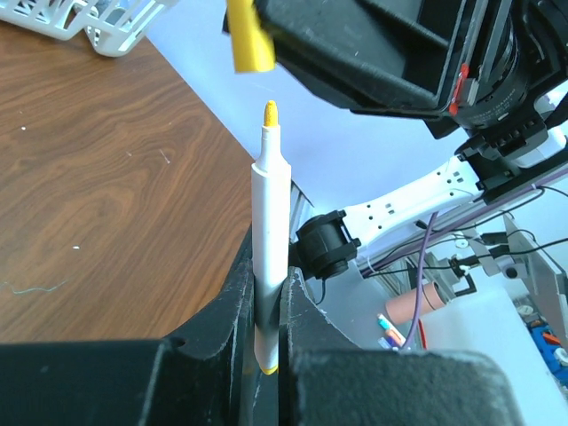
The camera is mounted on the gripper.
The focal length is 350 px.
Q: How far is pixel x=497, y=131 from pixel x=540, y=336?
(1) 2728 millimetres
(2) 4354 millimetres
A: 1
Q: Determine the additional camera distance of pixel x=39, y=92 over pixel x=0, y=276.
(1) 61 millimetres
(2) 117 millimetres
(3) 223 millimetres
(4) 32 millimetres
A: 2
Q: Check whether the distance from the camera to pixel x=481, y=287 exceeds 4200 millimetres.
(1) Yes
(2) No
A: 2
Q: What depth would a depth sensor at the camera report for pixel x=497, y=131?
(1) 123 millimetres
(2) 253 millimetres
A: 2
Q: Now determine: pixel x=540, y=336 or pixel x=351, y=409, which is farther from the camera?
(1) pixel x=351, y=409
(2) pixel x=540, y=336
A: 2
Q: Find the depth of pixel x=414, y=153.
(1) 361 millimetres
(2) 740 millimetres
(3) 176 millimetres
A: 2
